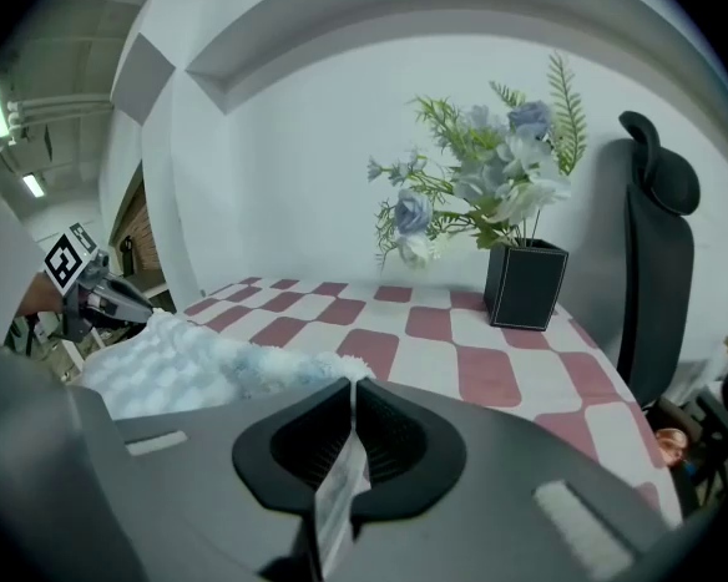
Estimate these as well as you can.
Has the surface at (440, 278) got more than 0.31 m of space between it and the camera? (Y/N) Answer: Y
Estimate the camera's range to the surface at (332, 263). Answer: roughly 0.486 m
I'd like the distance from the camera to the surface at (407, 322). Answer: roughly 0.275 m
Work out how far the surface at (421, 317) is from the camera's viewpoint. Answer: roughly 0.284 m
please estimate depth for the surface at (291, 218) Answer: roughly 0.471 m
